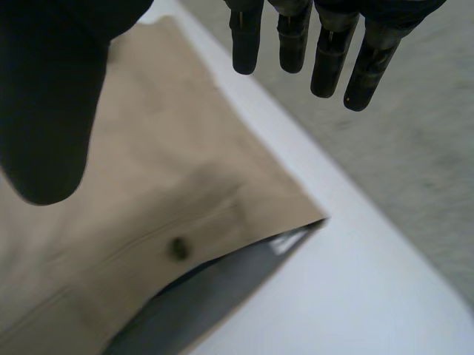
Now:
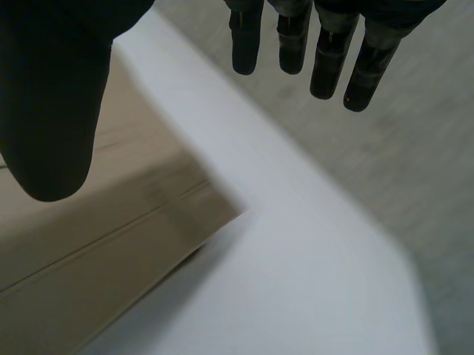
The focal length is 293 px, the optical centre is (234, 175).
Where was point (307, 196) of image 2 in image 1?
[356, 233]
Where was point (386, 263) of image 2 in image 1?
[444, 316]
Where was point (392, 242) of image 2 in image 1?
[451, 292]
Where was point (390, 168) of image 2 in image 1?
[452, 211]
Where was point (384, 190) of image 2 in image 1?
[443, 234]
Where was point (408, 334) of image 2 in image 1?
out of view
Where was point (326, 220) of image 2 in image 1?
[375, 260]
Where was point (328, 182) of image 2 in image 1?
[380, 219]
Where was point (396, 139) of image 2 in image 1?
[460, 180]
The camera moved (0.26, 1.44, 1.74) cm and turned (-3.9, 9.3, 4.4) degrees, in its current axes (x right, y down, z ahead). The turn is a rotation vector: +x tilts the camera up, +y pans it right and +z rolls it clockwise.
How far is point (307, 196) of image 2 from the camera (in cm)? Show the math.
Same point in image 1: (356, 233)
Lens distortion: small
Corrected for the turn = (356, 233) rotated by (3.9, -9.3, -4.4) degrees = (305, 203)
Parallax in y = 203 − 196 = 7 px, too small to triangulate
Estimated depth ≈ 54.0 cm
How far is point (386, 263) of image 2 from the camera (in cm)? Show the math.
Same point in image 1: (444, 316)
Lens distortion: small
Corrected for the turn = (444, 316) rotated by (3.9, -9.3, -4.4) degrees = (383, 268)
Parallax in y = 268 − 263 = 5 px, too small to triangulate
Estimated depth ≈ 55.0 cm
